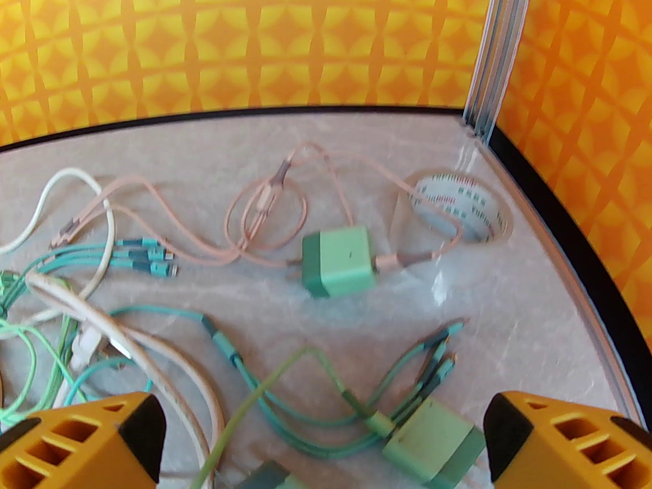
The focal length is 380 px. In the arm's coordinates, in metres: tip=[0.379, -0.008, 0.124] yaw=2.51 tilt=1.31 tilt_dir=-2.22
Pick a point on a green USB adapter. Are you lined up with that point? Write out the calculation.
Green USB adapter: at (271, 475)
Spot straight below the gripper: (300, 471)
Gap right in the picture ≈ -0.016 m
Gap up in the picture ≈ -0.007 m
Picture right, in the arm's axes = (cos(yaw), sin(yaw)) = (cos(2.51), sin(2.51)) = (-0.807, 0.590)
Picture up, in the arm's axes = (-sin(yaw), cos(yaw)) = (-0.590, -0.807)
Move = gap right · picture right + gap up · picture up = -0.016 · (-0.807, 0.590) + (-0.007) · (-0.590, -0.807) = (0.017, -0.004) m
Goal = tip + move = (0.379, -0.008) + (0.017, -0.004) = (0.396, -0.012) m
Length of the move = √(0.017² + (-0.004)²) = 0.017 m
Lined up (within 0.02 m)? 0.017 < 0.02, so yes
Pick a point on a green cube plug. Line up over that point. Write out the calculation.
Green cube plug: at (336, 257)
Spot straight below the gripper: (300, 471)
Gap right in the picture ≈ 0.019 m
Gap up in the picture ≈ 0.128 m
Picture right, in the arm's axes = (cos(yaw), sin(yaw)) = (cos(2.51), sin(2.51)) = (-0.807, 0.590)
Picture up, in the arm's axes = (-sin(yaw), cos(yaw)) = (-0.590, -0.807)
Move = gap right · picture right + gap up · picture up = 0.019 · (-0.807, 0.590) + 0.128 · (-0.590, -0.807) = (-0.091, -0.092) m
Goal = tip + move = (0.379, -0.008) + (-0.091, -0.092) = (0.288, -0.100) m
Length of the move = √((-0.091)² + (-0.092)²) = 0.129 m
Lined up to begin with (within 0.02 m)? 0.129 ≥ 0.02, so no
